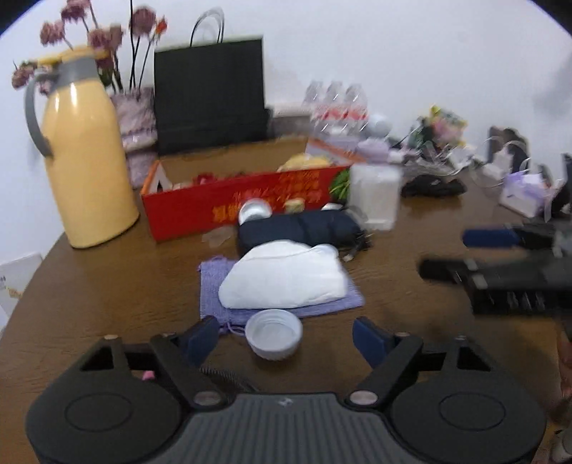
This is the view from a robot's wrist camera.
(1) closest to cam between the navy folded umbrella located at (297, 228) and the white cap located at (274, 333)? Format: JSON
Solution: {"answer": "white cap"}
(2) Determine whether the purple cloth located at (215, 286) or the surface at (483, 146) is closer to the camera. Format: JSON
Solution: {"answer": "purple cloth located at (215, 286)"}
(3) Which is further into the scene, the white mask located at (286, 278) or the surface at (179, 203)? Format: JSON
Solution: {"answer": "surface at (179, 203)"}
(4) Check if the table located at (107, 286) is closer to camera than the surface at (448, 275). Format: JSON
Solution: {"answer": false}
(5) Out of the surface at (318, 49) and the surface at (497, 291), which one is the farther away? Format: JSON
Solution: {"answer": "surface at (318, 49)"}
(6) Please estimate how far the surface at (185, 393) lies from the purple cloth located at (215, 286). Give it in mm. Format: JSON
Solution: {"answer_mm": 181}
(7) How far into the scene is the surface at (185, 393), counting from the camera (mm)? Format: JSON
Solution: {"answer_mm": 60}
(8) What distance is the surface at (459, 223) from the camera at (mm)? Format: JSON
Solution: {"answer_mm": 368}
